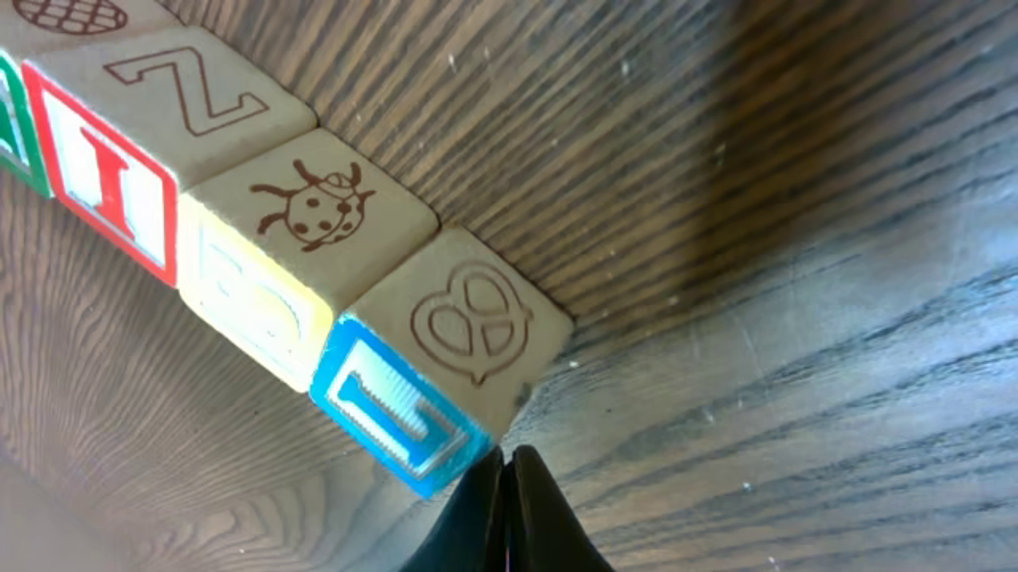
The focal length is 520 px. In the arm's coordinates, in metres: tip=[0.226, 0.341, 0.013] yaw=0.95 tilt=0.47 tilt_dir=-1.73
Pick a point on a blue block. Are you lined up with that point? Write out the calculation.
Blue block: pixel (390, 417)
Spot straight below the gripper: (548, 386)
Error right in the image: about -0.016 m
Error up in the image: about 0.018 m (as if seen from straight overhead; perspective puts the point's pixel below the landing spot)
Image right, in the arm's axes = (cos(yaw), sin(yaw)) = (cos(0.95), sin(0.95)) = (0.582, 0.813)
Image up, in the arm's axes = (-sin(yaw), cos(yaw)) = (-0.813, 0.582)
Move = error right * image right + error up * image up = -0.016 * (0.582, 0.813) + 0.018 * (-0.813, 0.582) = (-0.024, -0.003) m
Target = tip + move = (0.226, 0.341) + (-0.024, -0.003) = (0.202, 0.338) m
Distance to move = sqrt((-0.024)^2 + (-0.003)^2) = 0.024 m
Lined up (within 0.02 m)? 0.024 >= 0.02, so no
